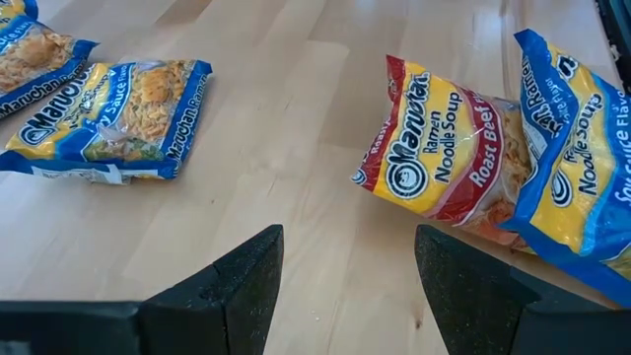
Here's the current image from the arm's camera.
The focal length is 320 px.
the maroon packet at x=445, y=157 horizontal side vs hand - Right
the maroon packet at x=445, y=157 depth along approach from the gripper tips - 8.1cm
